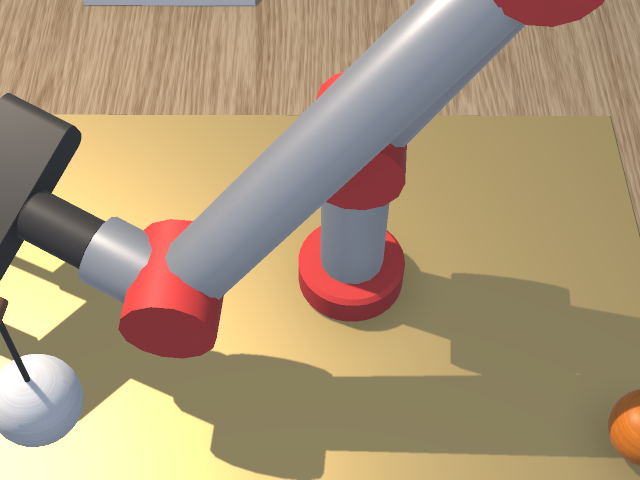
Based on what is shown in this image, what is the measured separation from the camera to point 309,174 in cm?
66.9

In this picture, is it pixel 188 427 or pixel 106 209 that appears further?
pixel 106 209

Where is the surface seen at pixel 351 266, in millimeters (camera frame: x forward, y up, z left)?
(856, -23, -28)

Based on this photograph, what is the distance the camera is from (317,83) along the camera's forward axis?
1.98 meters

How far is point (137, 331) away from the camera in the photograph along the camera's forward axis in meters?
0.74

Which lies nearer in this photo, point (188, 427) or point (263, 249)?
point (263, 249)

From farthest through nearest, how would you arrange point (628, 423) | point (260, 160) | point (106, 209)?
point (106, 209)
point (628, 423)
point (260, 160)

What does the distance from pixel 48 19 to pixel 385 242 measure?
1424 millimetres

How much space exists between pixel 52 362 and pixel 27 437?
0.152 ft

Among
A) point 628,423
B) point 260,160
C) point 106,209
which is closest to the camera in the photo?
point 260,160

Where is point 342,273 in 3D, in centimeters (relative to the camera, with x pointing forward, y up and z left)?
(86.7, -3.0, -2.0)

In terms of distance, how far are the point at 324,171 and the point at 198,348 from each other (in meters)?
0.18

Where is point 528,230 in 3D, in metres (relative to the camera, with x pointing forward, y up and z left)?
(0.959, 0.009, -0.204)

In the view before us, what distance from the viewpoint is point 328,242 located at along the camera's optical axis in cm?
84.6

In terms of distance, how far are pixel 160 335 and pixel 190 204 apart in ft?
0.84

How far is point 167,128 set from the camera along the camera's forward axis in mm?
1034

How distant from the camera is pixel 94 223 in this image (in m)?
0.76

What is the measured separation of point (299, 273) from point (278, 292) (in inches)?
1.25

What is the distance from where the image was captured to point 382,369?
86.7 centimetres

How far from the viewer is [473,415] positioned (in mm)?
841

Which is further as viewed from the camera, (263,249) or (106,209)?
(106,209)

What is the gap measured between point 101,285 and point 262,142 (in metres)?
0.32

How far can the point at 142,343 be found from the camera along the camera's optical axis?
2.474 ft
